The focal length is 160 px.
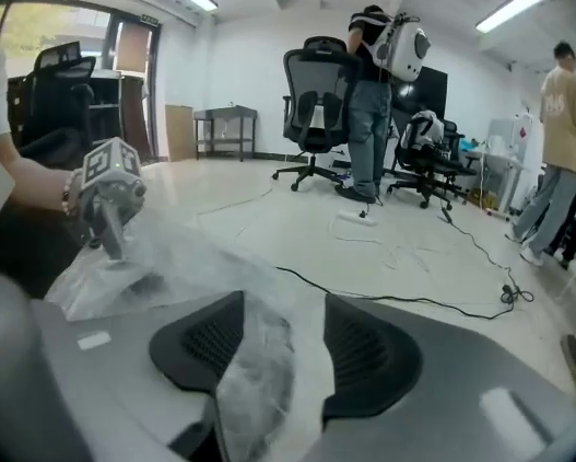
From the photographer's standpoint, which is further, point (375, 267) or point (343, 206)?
point (343, 206)

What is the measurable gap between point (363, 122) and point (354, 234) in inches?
32.74

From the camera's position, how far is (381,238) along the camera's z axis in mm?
756

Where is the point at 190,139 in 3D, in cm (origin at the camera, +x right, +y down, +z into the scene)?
(-187.5, -173.2, 261.6)

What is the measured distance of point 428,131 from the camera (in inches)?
40.56

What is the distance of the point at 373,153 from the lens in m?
1.067

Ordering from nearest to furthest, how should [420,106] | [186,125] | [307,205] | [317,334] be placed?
[317,334], [307,205], [420,106], [186,125]

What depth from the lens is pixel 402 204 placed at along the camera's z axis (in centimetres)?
123.5

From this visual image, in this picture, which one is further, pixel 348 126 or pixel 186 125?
pixel 186 125

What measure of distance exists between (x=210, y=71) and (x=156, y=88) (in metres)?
1.052

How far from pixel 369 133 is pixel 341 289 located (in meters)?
1.100

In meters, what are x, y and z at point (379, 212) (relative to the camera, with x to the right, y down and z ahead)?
(0.623, -0.115, 1.035)

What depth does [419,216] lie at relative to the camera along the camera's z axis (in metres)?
1.042

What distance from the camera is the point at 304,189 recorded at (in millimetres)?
1340

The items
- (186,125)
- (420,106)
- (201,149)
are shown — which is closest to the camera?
(420,106)

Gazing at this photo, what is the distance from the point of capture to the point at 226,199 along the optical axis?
41.83 inches

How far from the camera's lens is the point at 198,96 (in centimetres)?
238.2

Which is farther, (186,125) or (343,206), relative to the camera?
(186,125)

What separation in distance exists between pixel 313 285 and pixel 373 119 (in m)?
1.205

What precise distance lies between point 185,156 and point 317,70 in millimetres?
2847

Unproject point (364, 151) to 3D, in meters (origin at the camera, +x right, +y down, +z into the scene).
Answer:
(0.556, -0.564, 1.053)

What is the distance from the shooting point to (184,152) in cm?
259.6

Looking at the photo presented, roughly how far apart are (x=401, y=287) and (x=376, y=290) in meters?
0.104
